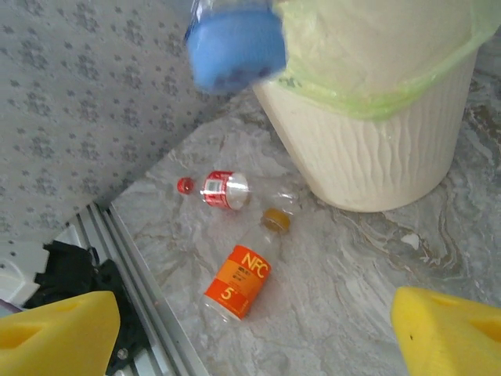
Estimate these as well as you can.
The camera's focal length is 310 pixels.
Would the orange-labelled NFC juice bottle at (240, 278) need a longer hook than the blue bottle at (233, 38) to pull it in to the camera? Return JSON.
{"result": "yes"}
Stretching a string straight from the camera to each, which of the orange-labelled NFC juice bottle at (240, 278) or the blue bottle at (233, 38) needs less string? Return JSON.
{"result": "the blue bottle"}
